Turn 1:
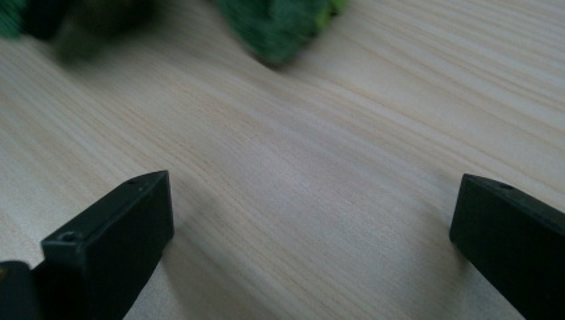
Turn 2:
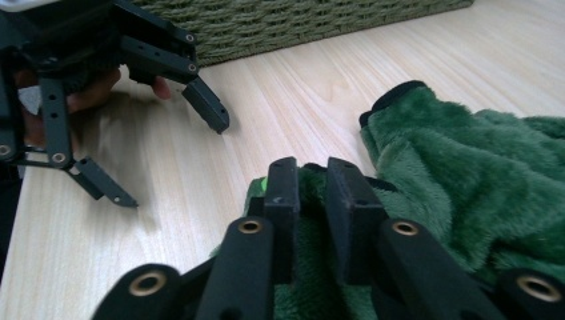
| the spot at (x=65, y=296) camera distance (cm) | 16 |
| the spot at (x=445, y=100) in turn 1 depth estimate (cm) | 12 |
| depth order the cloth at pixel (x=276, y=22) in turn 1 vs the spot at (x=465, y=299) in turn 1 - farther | cloth at pixel (x=276, y=22) in turn 1 |
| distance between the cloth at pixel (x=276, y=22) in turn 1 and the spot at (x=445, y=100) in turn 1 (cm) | 8 |
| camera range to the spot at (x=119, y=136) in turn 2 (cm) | 23 |
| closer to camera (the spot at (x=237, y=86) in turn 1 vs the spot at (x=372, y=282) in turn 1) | spot at (x=372, y=282) in turn 1 |
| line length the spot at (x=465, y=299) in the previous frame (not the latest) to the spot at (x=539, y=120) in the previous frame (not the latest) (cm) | 8 |
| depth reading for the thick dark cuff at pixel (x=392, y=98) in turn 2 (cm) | 19 |
